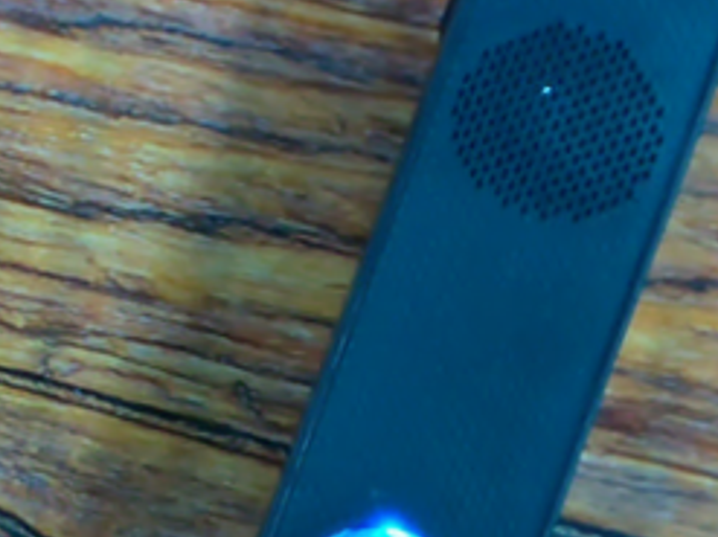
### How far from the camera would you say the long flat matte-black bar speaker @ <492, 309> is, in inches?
approximately 11.7 in

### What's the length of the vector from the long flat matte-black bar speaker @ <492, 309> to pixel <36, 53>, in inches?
approximately 5.5 in

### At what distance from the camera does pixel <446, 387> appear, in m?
approximately 0.295 m

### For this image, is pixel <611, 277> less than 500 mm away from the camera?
yes

